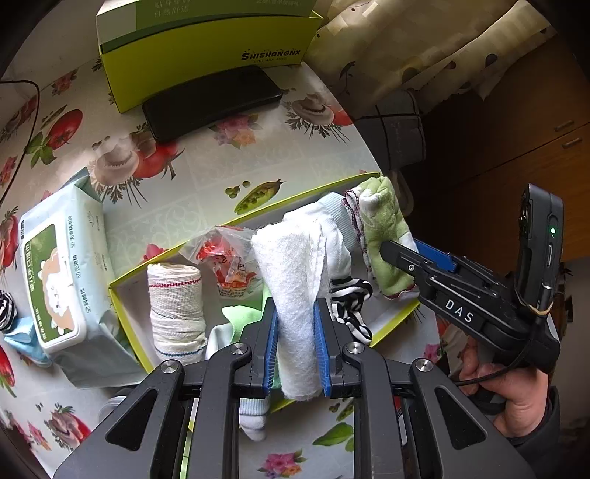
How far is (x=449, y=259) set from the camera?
18.1 cm

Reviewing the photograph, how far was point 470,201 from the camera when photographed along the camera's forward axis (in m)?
0.668

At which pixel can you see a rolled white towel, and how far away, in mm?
(291,280), 117 mm

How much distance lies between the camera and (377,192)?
0.624 ft

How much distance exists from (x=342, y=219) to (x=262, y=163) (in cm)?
10.2

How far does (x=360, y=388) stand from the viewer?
2.48 inches

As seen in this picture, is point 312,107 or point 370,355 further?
point 312,107

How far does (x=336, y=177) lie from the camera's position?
0.251 metres

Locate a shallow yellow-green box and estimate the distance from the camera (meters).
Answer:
(295,200), 0.194 meters

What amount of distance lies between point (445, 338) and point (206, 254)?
0.871m

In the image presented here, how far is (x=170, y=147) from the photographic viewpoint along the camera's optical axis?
196 millimetres

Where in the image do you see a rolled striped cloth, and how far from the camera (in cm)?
[177, 305], 13.7 cm

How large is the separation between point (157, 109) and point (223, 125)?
0.275 ft

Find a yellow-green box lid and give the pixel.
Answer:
(206, 55)

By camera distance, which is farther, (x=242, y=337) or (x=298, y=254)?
(x=298, y=254)

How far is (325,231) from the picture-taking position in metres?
0.176

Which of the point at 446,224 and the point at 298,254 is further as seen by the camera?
the point at 446,224

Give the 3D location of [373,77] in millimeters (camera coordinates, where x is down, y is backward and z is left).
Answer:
(-304, -303, -143)

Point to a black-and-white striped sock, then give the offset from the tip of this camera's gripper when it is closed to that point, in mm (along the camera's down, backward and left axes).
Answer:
(350, 301), offset (11, -53, -48)

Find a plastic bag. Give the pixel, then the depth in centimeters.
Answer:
(229, 258), 16.2 centimeters

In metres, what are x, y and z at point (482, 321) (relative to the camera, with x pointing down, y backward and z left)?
(0.045, -0.096, -0.114)

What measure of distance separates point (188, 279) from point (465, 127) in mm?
910

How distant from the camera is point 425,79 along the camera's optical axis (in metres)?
0.467
